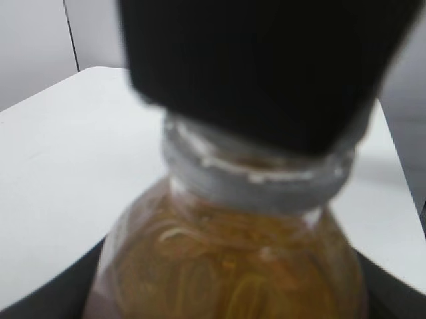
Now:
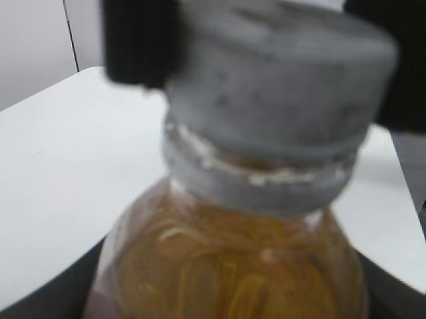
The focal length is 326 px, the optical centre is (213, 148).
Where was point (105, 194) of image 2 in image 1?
[104, 194]
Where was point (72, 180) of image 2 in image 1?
[71, 180]
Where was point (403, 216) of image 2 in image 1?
[403, 217]
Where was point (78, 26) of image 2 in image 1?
[78, 26]
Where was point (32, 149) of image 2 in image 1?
[31, 149]
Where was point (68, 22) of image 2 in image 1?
[68, 21]
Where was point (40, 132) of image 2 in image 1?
[40, 132]
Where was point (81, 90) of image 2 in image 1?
[81, 90]
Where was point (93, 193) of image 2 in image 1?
[92, 193]
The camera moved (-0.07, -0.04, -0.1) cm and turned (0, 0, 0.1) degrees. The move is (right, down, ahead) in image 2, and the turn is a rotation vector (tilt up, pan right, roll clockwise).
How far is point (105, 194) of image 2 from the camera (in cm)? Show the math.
Same point in image 1: (104, 194)
Lens distortion: small
Corrected for the turn = (104, 194) rotated by (0, 0, -0.1) degrees = (104, 194)
Shift in x = 104 - 105 = -1 px, too small to triangulate
Estimated depth ≈ 32.5 cm
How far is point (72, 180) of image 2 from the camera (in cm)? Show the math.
Same point in image 1: (71, 180)
Lens distortion: small
Corrected for the turn = (71, 180) rotated by (0, 0, -0.1) degrees = (71, 180)
Shift in x = 71 - 72 = -1 px, too small to triangulate
Estimated depth ≈ 34.5 cm
